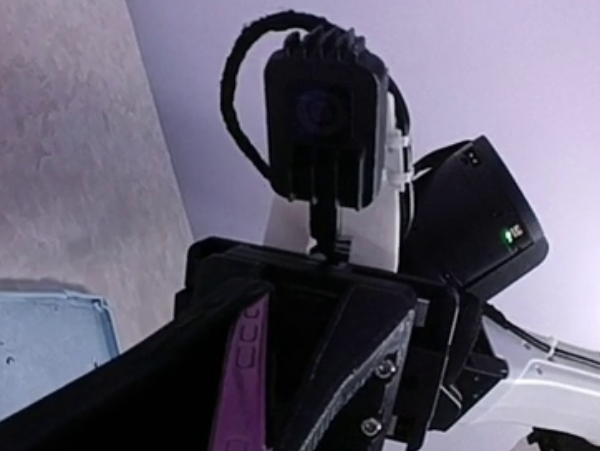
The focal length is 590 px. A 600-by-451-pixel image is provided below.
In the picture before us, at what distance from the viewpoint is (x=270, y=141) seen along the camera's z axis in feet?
0.60

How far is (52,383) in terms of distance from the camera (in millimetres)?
279

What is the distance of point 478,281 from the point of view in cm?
25.8

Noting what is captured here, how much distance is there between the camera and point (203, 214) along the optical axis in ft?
2.33

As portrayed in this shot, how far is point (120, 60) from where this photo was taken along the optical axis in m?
0.55

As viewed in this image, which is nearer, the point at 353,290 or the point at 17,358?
the point at 353,290

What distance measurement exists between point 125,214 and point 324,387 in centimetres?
35.5

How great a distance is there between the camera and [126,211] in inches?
18.68

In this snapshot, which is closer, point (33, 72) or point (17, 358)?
point (17, 358)

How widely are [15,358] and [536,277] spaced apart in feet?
2.16

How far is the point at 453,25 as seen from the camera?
0.70 m

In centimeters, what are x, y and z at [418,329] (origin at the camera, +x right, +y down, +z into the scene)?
(4.2, 3.6, 20.2)

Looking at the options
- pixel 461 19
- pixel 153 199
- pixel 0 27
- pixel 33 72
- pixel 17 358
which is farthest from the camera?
pixel 461 19

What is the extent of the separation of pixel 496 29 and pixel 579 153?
19.1 centimetres

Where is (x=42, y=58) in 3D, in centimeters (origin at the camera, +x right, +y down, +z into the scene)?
(-17.8, -12.0, 37.3)

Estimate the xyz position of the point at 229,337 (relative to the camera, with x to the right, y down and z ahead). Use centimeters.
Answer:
(-1.6, 2.5, 13.1)

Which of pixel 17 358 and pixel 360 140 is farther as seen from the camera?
pixel 17 358

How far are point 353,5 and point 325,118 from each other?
23.11 inches

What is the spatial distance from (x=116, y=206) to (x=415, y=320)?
31.4 cm

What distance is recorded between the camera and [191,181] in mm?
707

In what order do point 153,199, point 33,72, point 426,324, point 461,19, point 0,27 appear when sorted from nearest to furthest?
point 426,324 → point 0,27 → point 33,72 → point 153,199 → point 461,19

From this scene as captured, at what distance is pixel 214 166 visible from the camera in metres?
0.71
